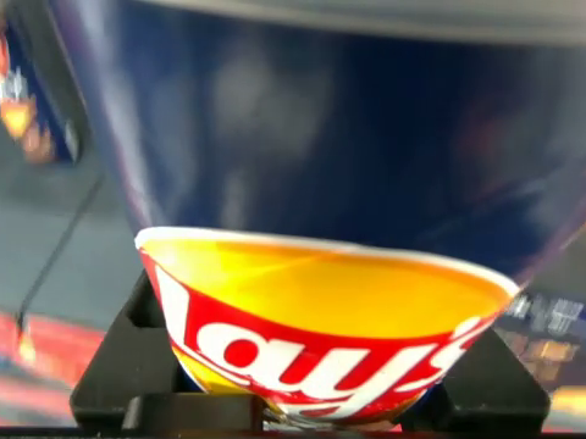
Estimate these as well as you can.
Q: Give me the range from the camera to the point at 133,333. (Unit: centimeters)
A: 8.1 centimeters
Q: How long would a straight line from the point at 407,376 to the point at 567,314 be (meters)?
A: 0.269 meters
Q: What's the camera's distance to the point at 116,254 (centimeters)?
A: 38.8 centimeters
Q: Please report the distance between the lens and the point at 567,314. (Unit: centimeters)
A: 27.5 centimeters
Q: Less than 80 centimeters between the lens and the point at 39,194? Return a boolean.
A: true
